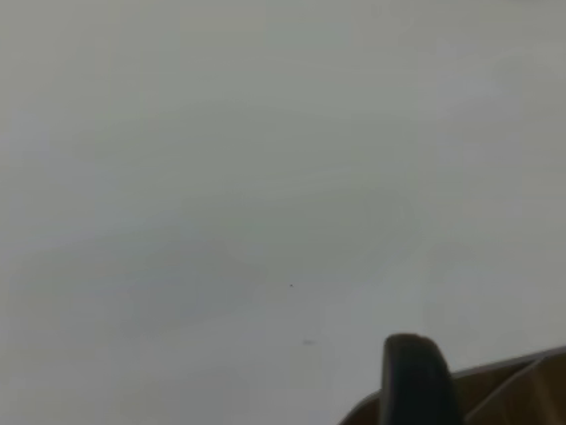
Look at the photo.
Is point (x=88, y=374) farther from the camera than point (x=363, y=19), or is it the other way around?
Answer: point (x=363, y=19)
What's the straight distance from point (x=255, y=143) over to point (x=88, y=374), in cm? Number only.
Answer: 17.8
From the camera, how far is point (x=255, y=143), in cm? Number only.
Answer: 53.0
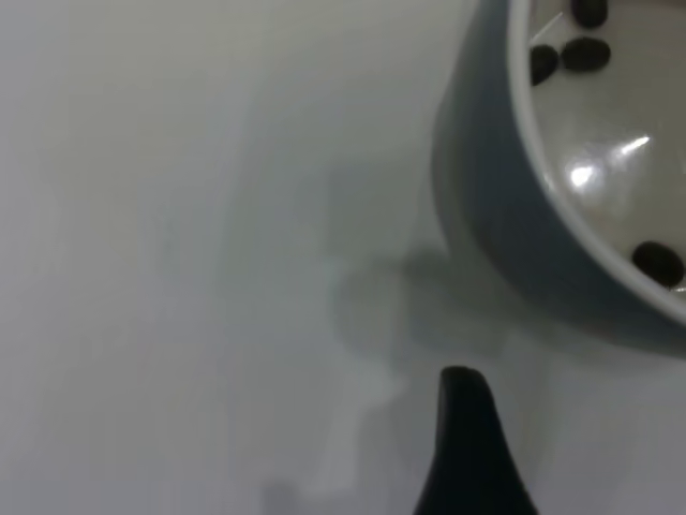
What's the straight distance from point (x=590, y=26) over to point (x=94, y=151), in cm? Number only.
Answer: 14.8
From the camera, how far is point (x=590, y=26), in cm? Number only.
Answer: 17.9
